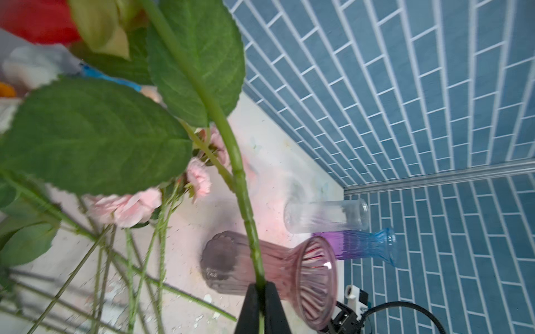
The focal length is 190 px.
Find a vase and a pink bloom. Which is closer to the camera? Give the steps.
Vase: pixel (354, 245), depth ≈ 54.7 cm
Pink bloom: pixel (197, 176), depth ≈ 30.4 cm
Comparison: 30.4 < 54.7
Closer: pink bloom
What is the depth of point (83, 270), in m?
0.242
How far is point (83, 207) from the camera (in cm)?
25.0
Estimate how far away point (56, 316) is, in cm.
22.0
